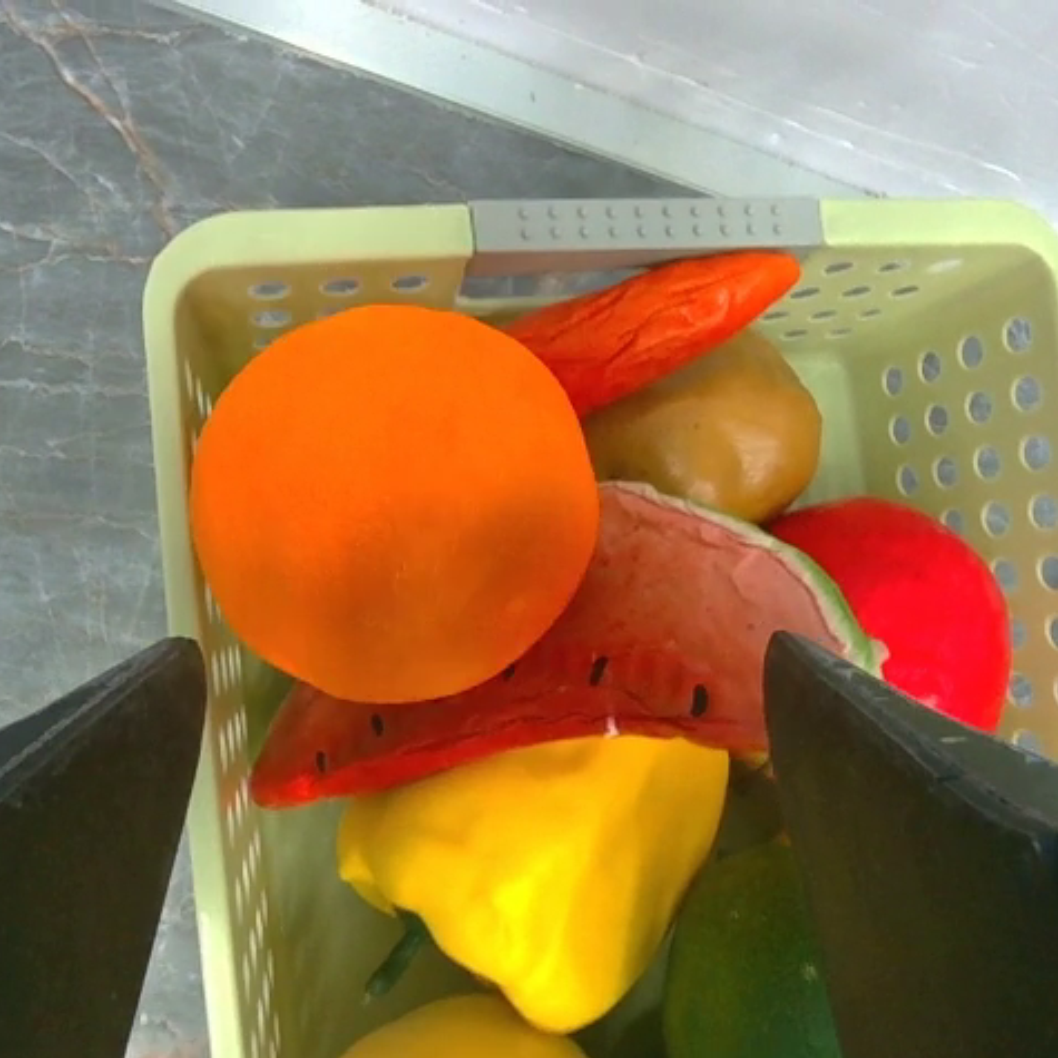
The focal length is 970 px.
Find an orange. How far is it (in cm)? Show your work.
Pixel: (390, 462)
Endpoints: (201, 568), (583, 440)
Size in the image = √((583 − 201)² + (568 − 440)²) = 403 px
Physical size ≈ 7.4 cm
Distance from the camera = focal length × physical size ÷ size in the image = 970 × 7.4 ÷ 403 = 17.8 cm
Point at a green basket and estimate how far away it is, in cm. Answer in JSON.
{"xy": [927, 324], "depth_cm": 25.9}
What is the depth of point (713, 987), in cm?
18.6
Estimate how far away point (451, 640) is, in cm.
17.7
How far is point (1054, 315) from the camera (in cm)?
22.4
